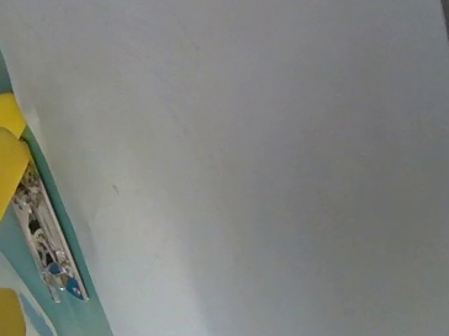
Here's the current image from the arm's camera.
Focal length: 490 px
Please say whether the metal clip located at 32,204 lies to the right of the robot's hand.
no
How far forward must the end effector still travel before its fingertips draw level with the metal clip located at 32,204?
15.2 cm
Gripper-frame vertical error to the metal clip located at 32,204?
down 8.0 cm
